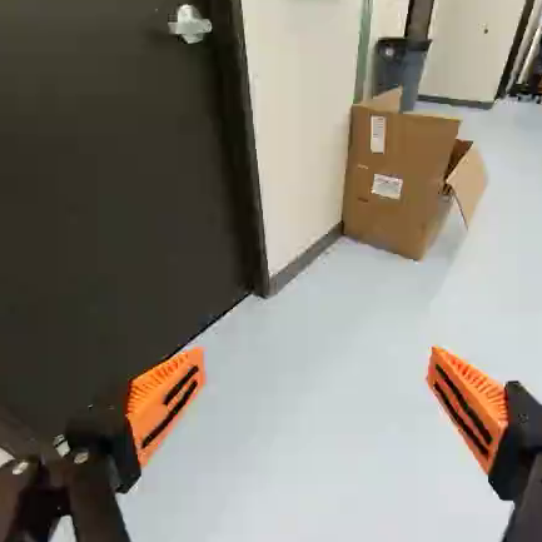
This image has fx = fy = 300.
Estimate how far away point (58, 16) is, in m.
0.53
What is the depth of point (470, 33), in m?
4.17
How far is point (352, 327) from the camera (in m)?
1.17
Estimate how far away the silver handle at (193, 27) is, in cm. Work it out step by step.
Actual span ~ 8.5 cm
Edges: (175, 15), (204, 34)
Apparent span = sqrt((204 - 175)**2 + (34 - 15)**2) = 35 px
Depth = focal length * actual span / apparent span = 300 * 8.5 / 35 = 72.9 cm
